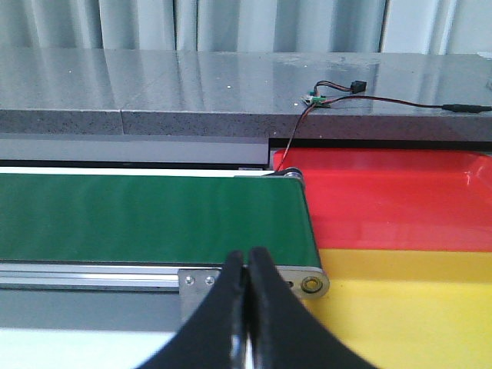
left or right to line up w/ the red tray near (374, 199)? Answer in a sentence. -> For the red tray, it's right.
How far forward must the end effector still travel before its fingertips draw even with the red tray? Answer in a sentence. -> I'd say 372 mm.
